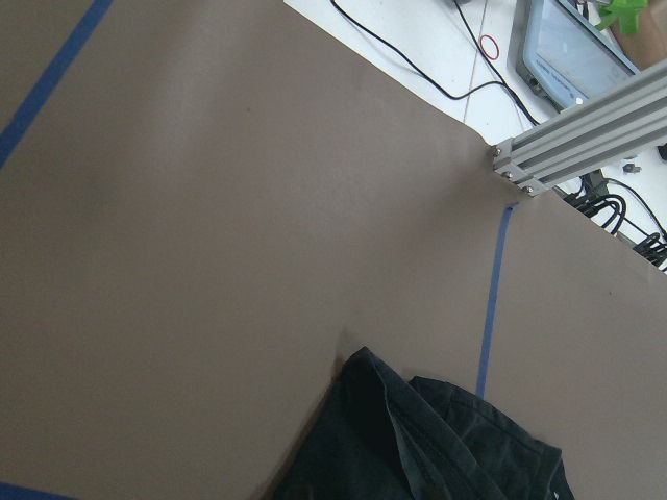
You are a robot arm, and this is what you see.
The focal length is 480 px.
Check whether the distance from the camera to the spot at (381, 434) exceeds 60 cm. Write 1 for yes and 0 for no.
0
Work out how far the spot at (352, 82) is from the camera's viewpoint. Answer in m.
0.435 m
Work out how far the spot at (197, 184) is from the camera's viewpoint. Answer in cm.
33.7 cm
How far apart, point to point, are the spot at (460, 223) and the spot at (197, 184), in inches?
9.8 in
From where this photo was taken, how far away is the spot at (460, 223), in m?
0.462 m
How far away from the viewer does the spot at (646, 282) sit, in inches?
24.1 in
